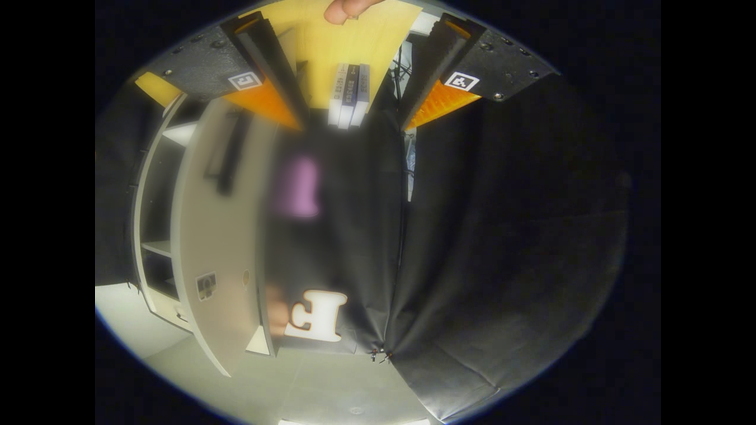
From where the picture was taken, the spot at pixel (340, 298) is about 669 mm away.
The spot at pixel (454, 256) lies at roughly 468 mm from the camera.
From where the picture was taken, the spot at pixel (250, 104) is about 79 mm away.
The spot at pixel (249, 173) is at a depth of 270 mm.
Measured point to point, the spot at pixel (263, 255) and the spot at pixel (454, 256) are 467 mm apart.
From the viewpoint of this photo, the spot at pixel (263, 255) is 337 mm away.
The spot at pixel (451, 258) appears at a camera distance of 479 mm.
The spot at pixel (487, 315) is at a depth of 302 mm.
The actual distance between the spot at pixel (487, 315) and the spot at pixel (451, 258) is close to 214 mm.
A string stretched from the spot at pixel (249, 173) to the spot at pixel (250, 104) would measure 240 mm.
